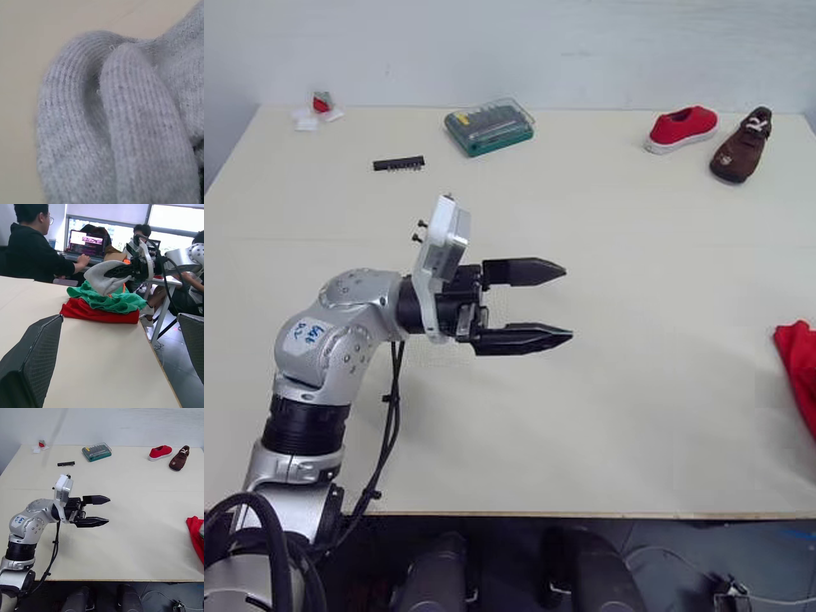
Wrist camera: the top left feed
the socks at (141, 127) camera depth (m): 0.058
the spot at (80, 130) camera depth (m): 0.062
the spot at (66, 191) camera depth (m): 0.059
the spot at (61, 103) camera depth (m): 0.065
the spot at (117, 63) camera depth (m): 0.069
